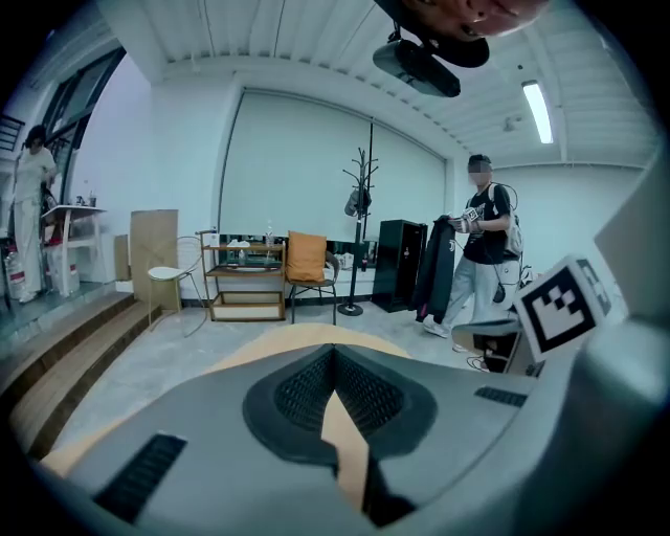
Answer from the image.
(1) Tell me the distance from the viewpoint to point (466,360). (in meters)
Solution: 0.91
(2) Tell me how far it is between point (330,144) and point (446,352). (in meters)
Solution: 2.51
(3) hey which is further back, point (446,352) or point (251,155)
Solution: point (251,155)
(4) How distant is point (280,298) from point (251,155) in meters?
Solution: 1.61
